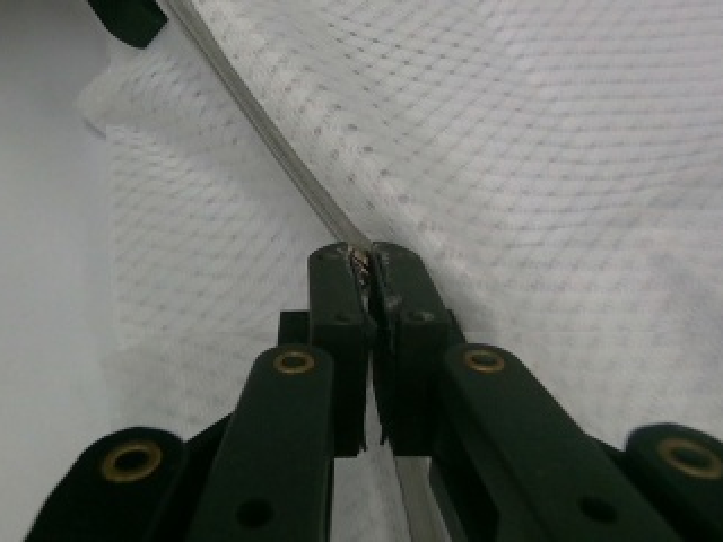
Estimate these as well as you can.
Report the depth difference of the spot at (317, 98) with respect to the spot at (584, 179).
-1.4 inches
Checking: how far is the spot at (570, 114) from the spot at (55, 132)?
7.8 inches
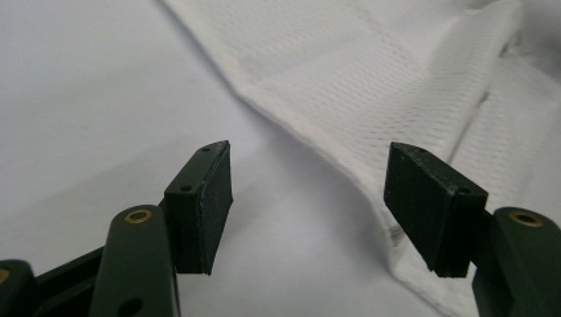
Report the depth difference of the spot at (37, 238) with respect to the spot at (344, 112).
-2.8 inches
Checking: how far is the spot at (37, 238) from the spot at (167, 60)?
4.0 inches
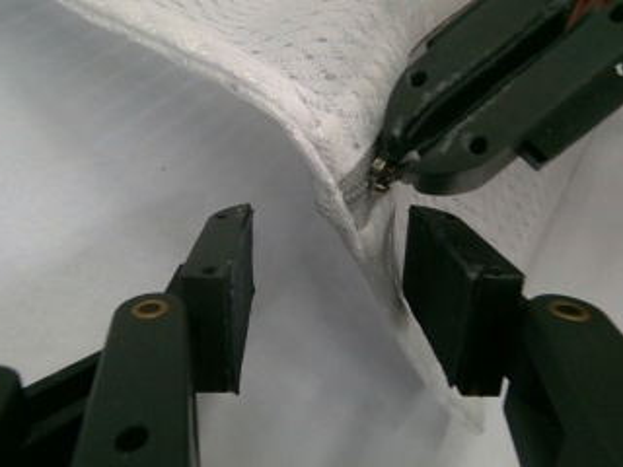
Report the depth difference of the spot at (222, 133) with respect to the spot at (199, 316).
2.2 inches
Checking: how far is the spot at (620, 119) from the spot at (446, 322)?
9.2 inches
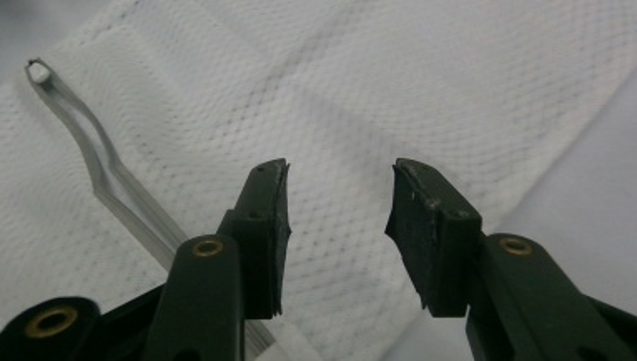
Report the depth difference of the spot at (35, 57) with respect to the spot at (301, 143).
2.5 inches
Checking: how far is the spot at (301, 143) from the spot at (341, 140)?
0.8 inches
